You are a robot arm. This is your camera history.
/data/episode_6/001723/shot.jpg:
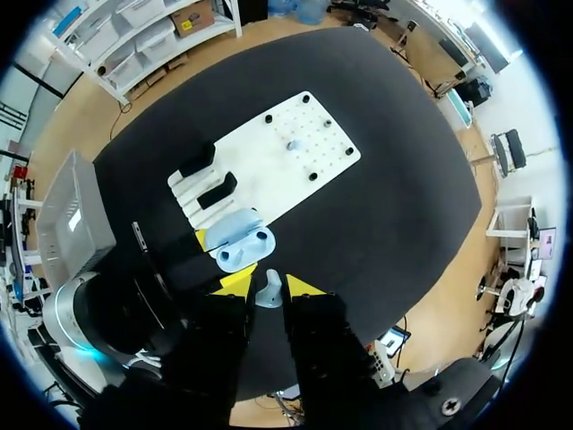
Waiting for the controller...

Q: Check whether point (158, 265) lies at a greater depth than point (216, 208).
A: Nope
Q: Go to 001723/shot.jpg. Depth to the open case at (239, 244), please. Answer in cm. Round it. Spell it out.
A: Fourteen centimetres
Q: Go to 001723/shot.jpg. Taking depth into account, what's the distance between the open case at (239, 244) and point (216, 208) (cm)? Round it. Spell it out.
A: Fifteen centimetres
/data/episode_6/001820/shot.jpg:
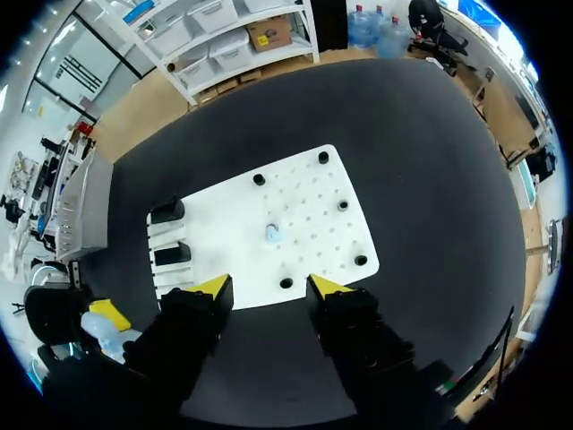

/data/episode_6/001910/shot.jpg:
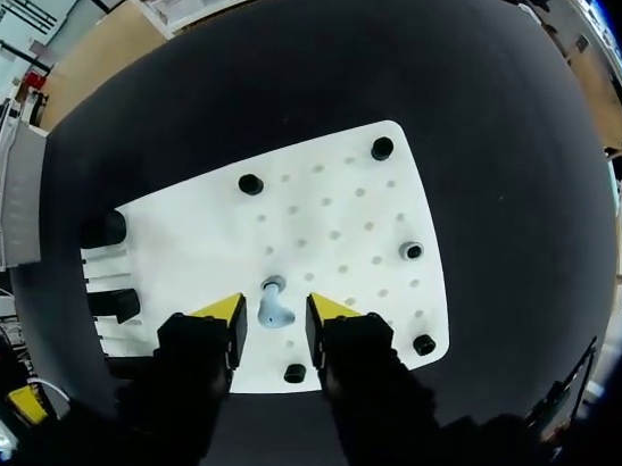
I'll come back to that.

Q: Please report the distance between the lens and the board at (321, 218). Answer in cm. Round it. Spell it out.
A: Fourteen centimetres
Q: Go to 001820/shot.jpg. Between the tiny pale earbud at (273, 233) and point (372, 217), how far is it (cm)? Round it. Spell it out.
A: Eleven centimetres
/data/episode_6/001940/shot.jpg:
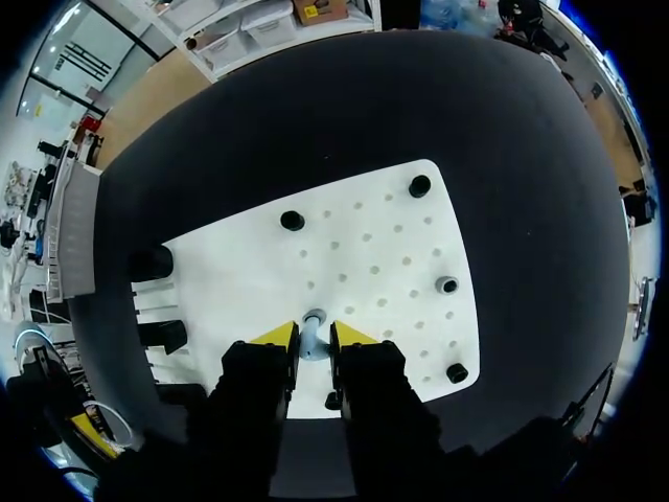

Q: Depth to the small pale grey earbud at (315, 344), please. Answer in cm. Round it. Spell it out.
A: Ten centimetres
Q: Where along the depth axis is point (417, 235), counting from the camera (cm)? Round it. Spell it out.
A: Twelve centimetres
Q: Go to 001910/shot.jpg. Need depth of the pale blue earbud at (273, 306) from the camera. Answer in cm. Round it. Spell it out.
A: Eleven centimetres
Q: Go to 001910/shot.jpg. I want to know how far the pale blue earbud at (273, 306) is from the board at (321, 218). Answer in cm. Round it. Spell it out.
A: Six centimetres
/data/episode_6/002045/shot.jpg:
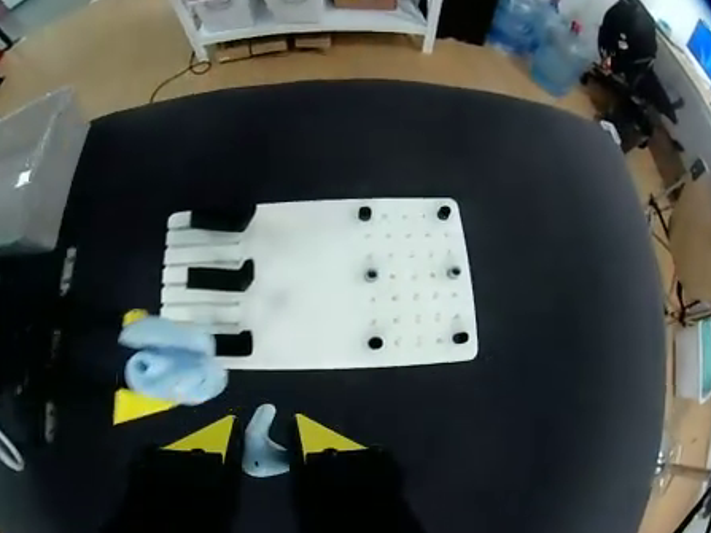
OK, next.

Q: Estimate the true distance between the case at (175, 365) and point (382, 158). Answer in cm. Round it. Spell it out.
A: Twenty-nine centimetres
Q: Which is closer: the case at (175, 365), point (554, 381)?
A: The case at (175, 365)
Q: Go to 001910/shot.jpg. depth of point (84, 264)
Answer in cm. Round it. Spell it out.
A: Seventeen centimetres
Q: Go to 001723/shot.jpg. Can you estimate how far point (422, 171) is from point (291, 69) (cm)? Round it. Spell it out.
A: Thirty-four centimetres
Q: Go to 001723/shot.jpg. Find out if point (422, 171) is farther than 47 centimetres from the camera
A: Nope
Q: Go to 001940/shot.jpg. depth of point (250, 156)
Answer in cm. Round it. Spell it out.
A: Sixteen centimetres
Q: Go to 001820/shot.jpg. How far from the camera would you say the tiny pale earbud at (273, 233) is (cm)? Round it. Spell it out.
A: Twenty centimetres
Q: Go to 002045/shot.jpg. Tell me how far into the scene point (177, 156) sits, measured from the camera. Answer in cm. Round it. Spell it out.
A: Thirty-four centimetres
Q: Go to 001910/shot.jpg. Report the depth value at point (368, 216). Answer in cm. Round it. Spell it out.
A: Fourteen centimetres
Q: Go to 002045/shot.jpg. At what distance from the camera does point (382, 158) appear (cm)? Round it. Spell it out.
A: Thirty-five centimetres
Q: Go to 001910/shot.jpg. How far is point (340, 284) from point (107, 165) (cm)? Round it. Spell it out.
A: Twenty-three centimetres
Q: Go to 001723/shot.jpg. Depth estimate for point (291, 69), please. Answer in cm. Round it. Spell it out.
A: Thirty-one centimetres
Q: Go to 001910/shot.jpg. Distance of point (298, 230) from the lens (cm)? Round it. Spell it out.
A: Fourteen centimetres
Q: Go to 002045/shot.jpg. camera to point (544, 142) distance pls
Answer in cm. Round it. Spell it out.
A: Thirty-eight centimetres
